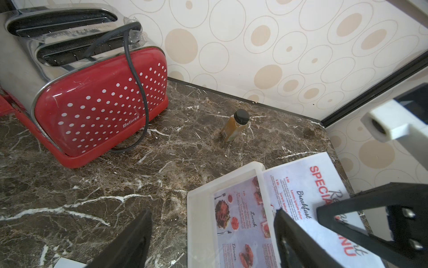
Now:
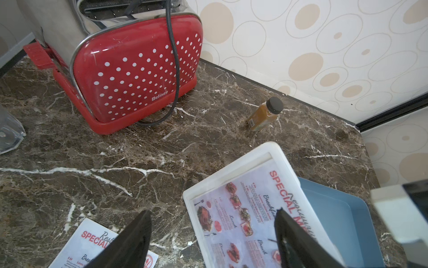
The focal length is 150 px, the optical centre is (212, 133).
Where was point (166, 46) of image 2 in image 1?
[130, 79]
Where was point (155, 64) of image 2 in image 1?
[121, 96]
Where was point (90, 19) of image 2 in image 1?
[49, 66]
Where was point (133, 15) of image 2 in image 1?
[93, 57]
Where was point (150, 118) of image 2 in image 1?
[124, 143]
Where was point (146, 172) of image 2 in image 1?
[123, 199]
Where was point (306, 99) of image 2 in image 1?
[274, 104]
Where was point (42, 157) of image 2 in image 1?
[7, 202]
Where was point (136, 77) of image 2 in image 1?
[103, 110]
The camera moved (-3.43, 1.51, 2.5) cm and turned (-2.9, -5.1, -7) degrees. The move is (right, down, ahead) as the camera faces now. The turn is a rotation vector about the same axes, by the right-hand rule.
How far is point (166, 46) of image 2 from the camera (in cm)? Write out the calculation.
In image 1: (130, 79)
Lens distortion: small, but non-square pixels can throw off triangulation
Estimated depth ~ 24.9 cm
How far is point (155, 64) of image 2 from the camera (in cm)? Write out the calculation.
In image 1: (121, 96)
Lens distortion: small, but non-square pixels can throw off triangulation
Estimated depth ~ 25.8 cm
